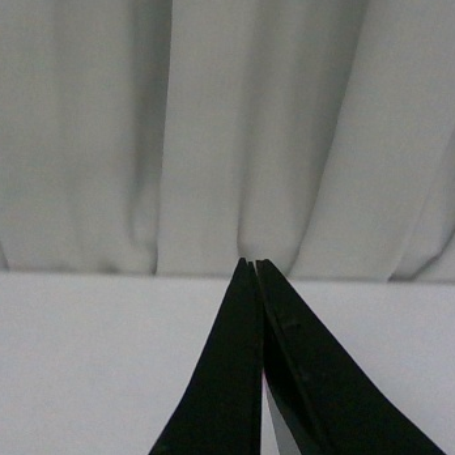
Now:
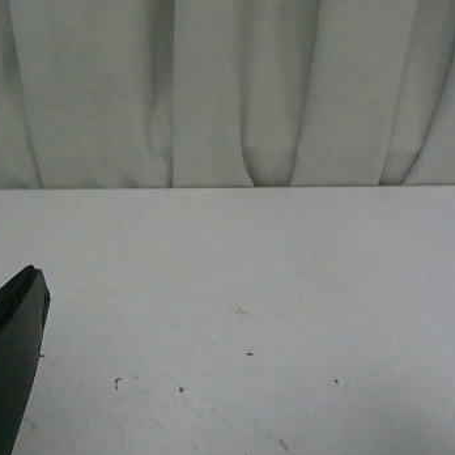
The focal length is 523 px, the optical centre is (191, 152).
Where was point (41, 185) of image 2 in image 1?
[6, 266]
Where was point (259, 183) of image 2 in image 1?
hidden
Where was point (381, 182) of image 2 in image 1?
[391, 278]
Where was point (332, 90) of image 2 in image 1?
[347, 191]
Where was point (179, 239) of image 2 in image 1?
[161, 350]
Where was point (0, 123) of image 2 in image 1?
out of view
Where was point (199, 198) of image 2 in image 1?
[186, 290]
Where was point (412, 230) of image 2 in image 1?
[426, 346]
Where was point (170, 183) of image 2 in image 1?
[154, 269]
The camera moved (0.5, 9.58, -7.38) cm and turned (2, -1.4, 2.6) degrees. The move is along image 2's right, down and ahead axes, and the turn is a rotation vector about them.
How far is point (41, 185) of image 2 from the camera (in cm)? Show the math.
In image 1: (6, 266)
Lens distortion: small
Without the rotation = (6, 266) rotated by (-2, 1.4, -2.6) degrees = (25, 292)
Disparity in y = 292 - 185 = 107 px
Pixels from centre = 292 - 152 = 140 px
Depth = (focal length * move down - pixels from centre * move ahead) / disparity = (523 * 9.58 - 140 * (-7.38)) / 107 = (5010.34 - (-1033.2)) / 107 = 6043.54 / 107 = 56.5 cm
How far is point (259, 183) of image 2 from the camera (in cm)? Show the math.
In image 1: hidden, so can't triangulate
Depth ~ 56.8 cm
